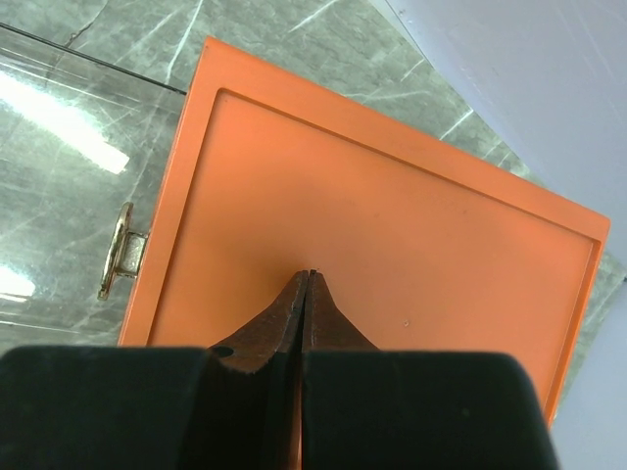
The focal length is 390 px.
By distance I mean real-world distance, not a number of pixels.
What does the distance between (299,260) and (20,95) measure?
205 millimetres

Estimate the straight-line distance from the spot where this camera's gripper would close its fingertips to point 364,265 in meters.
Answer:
0.03

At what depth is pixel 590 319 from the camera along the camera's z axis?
46.4 cm

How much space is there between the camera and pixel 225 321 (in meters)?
0.14

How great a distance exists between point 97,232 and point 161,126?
0.08m

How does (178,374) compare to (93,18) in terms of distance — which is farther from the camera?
(93,18)

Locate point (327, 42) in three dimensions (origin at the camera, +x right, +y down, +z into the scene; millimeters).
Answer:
(5, -145, 293)

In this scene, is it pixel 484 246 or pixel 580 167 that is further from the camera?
pixel 580 167

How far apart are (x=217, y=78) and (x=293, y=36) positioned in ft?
0.60

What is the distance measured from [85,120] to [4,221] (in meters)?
0.08

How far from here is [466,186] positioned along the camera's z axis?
171mm

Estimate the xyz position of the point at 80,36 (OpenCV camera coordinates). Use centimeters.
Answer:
(-14.6, -11.9, 23.2)

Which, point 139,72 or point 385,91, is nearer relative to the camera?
point 139,72

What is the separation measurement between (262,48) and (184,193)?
0.618ft

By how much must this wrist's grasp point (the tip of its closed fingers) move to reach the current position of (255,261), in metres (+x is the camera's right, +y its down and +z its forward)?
(-0.019, -0.008, -0.006)

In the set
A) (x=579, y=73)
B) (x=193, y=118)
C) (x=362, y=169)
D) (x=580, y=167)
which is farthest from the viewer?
(x=580, y=167)

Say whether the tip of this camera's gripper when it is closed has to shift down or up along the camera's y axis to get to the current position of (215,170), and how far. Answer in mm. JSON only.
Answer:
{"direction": "up", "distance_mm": 40}

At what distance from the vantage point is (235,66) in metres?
0.13

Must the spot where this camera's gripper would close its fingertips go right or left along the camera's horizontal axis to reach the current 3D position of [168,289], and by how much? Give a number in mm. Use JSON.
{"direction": "left", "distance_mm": 47}

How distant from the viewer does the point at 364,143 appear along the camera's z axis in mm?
149

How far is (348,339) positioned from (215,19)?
25.6 cm

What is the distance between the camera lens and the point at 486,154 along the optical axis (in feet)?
1.21

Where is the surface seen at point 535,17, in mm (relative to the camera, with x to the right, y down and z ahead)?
(148, -150, 264)

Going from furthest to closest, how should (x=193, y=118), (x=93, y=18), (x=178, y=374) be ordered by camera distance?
1. (x=93, y=18)
2. (x=193, y=118)
3. (x=178, y=374)

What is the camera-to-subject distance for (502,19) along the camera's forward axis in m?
0.28

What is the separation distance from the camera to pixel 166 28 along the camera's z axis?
9.79 inches

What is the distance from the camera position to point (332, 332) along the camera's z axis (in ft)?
0.28
